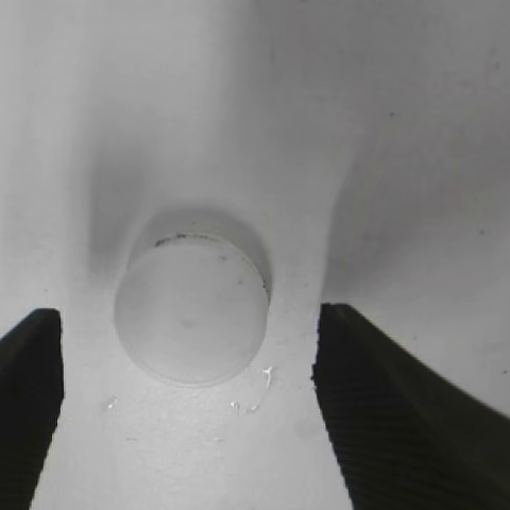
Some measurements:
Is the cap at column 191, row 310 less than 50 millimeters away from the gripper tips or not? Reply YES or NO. YES
